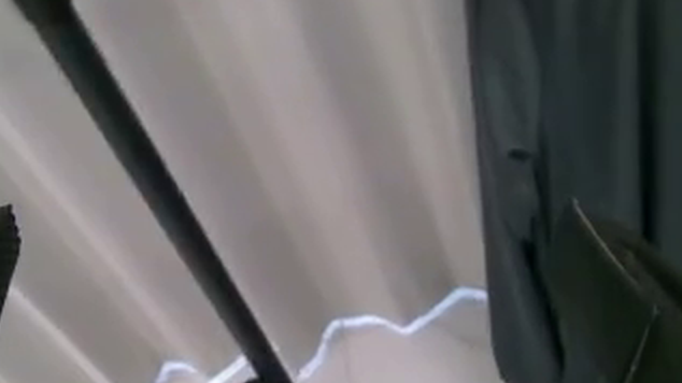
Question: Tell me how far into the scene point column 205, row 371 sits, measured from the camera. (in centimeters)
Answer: Its depth is about 142.3 centimeters.

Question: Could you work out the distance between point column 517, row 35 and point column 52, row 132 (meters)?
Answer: Straight line: 0.760 meters.

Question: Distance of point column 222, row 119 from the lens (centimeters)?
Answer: It's about 105.9 centimeters away.

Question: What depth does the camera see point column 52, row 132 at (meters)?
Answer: That's 1.004 meters.

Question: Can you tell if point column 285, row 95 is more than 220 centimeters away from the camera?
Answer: No

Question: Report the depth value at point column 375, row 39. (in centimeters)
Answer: Its depth is about 101.2 centimeters.

